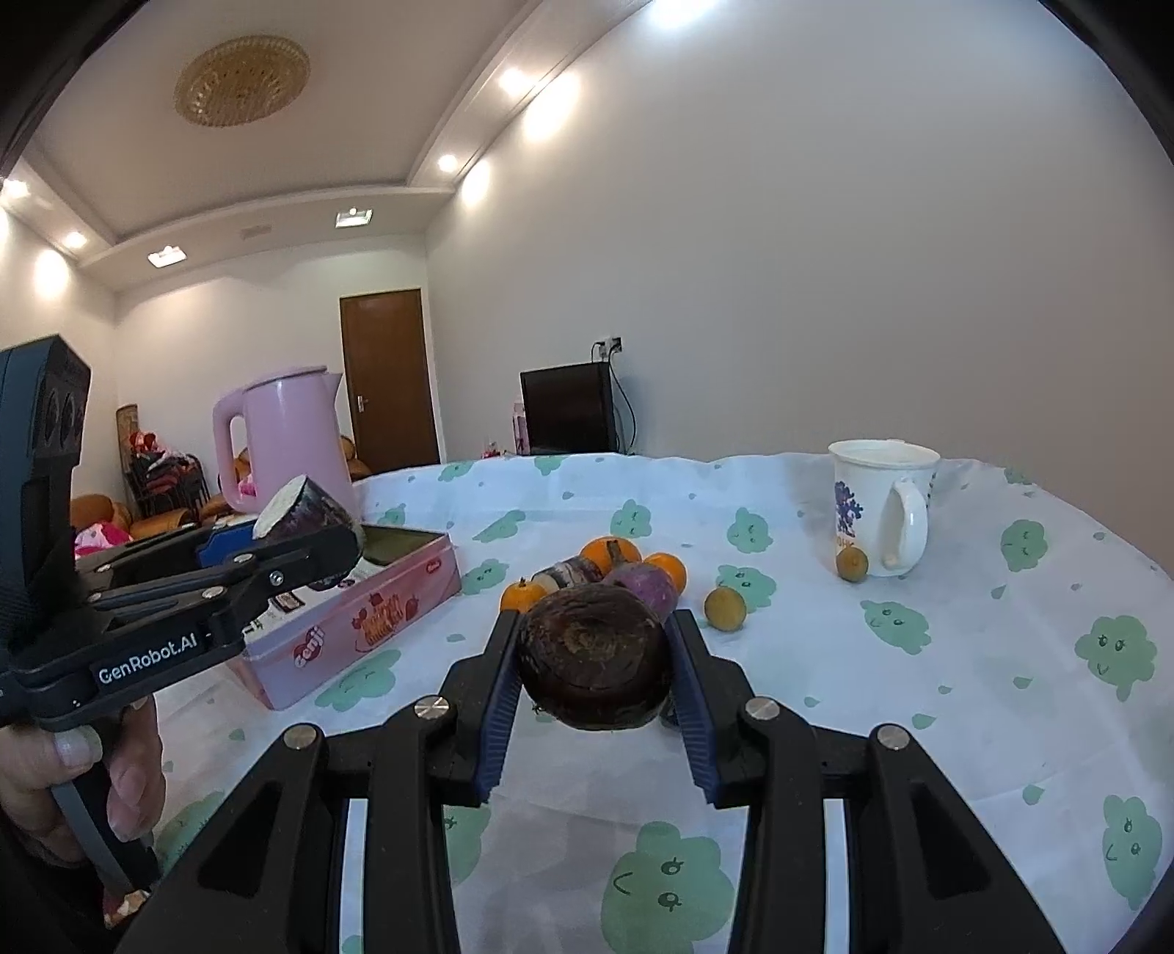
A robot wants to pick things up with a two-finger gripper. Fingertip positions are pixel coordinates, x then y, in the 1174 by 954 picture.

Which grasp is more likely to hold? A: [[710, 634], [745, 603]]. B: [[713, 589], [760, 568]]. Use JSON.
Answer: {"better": "A", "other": "misses"}

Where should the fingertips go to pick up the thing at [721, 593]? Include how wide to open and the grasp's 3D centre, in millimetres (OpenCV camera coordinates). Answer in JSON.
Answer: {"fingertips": [[690, 602], [765, 630]], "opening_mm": 61, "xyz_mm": [87, 73, 278]}

